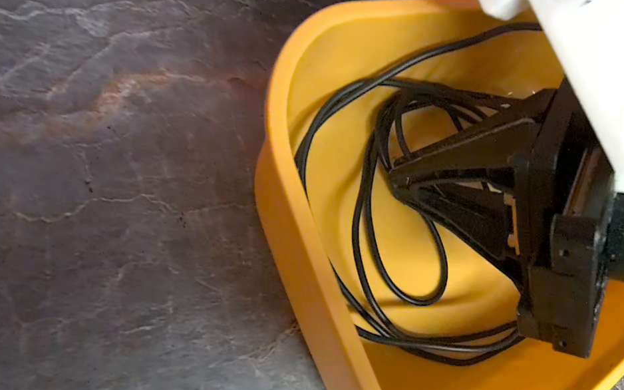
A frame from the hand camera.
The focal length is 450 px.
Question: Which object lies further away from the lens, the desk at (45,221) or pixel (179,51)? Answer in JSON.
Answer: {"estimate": "pixel (179,51)"}

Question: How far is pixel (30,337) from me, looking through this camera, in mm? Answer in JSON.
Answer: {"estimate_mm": 161}

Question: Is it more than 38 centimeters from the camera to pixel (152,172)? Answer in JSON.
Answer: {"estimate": false}

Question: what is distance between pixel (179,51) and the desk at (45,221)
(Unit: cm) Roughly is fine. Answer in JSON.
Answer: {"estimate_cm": 8}

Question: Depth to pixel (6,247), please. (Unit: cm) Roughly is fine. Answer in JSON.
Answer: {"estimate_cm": 17}

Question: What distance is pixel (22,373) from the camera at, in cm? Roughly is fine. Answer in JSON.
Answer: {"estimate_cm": 16}

